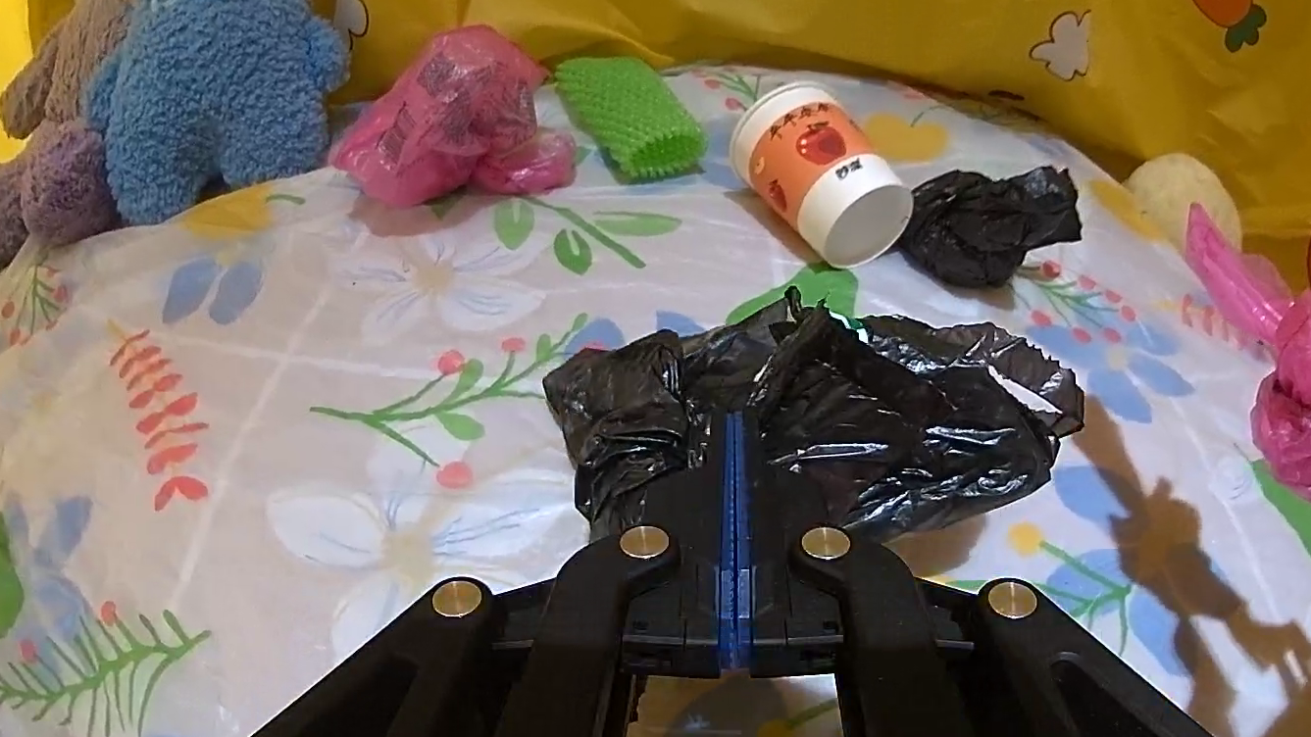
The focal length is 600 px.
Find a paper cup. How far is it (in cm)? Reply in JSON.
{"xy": [821, 175], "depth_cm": 27.4}
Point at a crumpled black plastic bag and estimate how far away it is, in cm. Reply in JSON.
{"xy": [889, 430], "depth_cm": 12.9}
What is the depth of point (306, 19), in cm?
29.2
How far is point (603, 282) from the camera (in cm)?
26.7
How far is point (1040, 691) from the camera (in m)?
0.049
